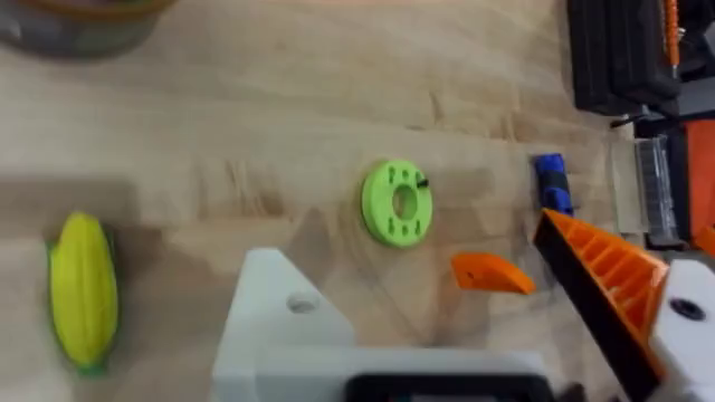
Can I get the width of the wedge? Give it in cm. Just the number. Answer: 4.1
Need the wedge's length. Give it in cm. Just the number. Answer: 8.6
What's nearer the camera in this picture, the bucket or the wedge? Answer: bucket
